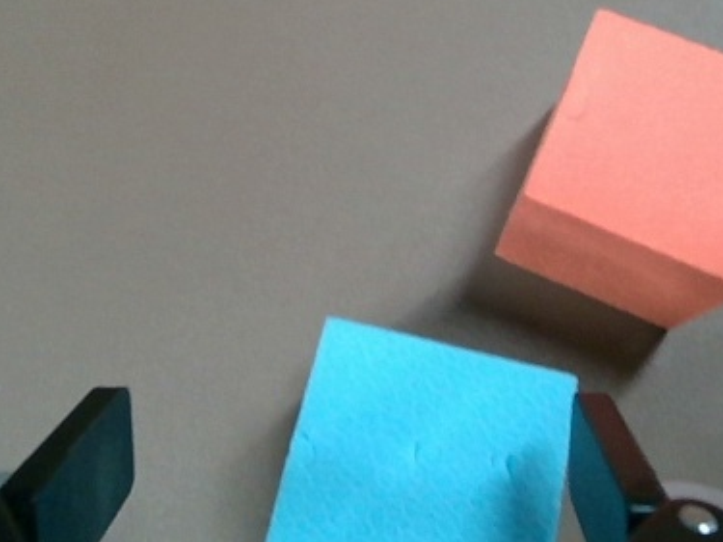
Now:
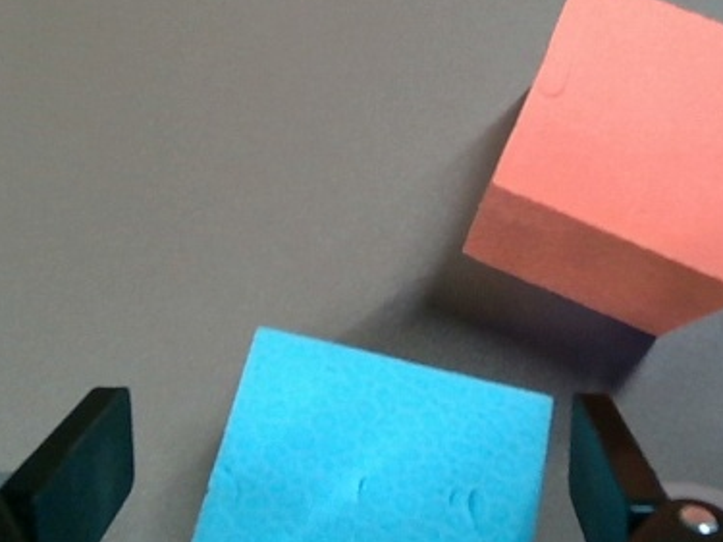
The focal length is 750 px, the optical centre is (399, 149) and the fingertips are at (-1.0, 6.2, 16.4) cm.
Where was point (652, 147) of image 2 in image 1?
[662, 163]
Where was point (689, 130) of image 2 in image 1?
[694, 148]
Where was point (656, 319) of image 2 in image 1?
[666, 313]
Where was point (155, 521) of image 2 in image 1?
[228, 488]
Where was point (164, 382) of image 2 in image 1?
[234, 368]
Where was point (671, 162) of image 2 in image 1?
[679, 177]
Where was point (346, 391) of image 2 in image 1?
[402, 371]
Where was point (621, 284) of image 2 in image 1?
[635, 282]
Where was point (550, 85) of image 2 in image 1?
[572, 109]
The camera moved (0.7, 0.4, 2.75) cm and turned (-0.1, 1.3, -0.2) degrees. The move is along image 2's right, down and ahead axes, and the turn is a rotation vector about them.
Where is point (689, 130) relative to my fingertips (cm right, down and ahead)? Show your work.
Match in image 1: (694, 148)
Lens distortion: small
Without the rotation = (694, 148) rotated by (0.1, -1.3, 0.2) degrees = (675, 148)
Shift in y = 148 - 130 = 18 px
Pixels from centre = 148 - 149 = -1 px
Depth = (focal length · move down - pixels from centre · move ahead) / shift = (750 · 0.4 - (-1) · 2.75) / 18 = (300 - (-2.75)) / 18 = 302.75 / 18 = 16.8 cm
Right of the camera = (x - centre x) · depth / focal length = (689 - 399) · 16.8 / 750 = 6.5 cm
Down from the camera = (y - centre y) · depth / focal length = (130 - 149) · 16.8 / 750 = -0.4 cm
From the fingertips = (right, down, depth) - fingertips = (6.5, -0.4, 16.8) - (-1.0, 6.2, 16.4) = (7.5, -6.6, 0.4) cm
If I closed now, would that point be between the fingertips? no
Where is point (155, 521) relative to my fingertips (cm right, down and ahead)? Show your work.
Match in image 1: (228, 488)
Lens distortion: small
Without the rotation = (228, 488) rotated by (0.1, -1.3, 0.2) degrees = (209, 488)
Shift in x = 209 - 155 = 54 px
Pixels from centre = 209 - 399 = -190 px
Depth = (focal length · move right - pixels from centre · move ahead) / shift = (750 · 0.7 - (-190) · 2.75) / 54 = (525 - (-522.5)) / 54 = 1047.5 / 54 = 19.4 cm
Right of the camera = (x - centre x) · depth / focal length = (155 - 399) · 19.4 / 750 = -6.3 cm
Down from the camera = (y - centre y) · depth / focal length = (521 - 149) · 19.4 / 750 = 9.6 cm
From the fingertips = (right, down, depth) - fingertips = (-6.3, 9.6, 19.4) - (-1.0, 6.2, 16.4) = (-5.3, 3.4, 3.0) cm
If I closed now, would that point be between the fingertips? no
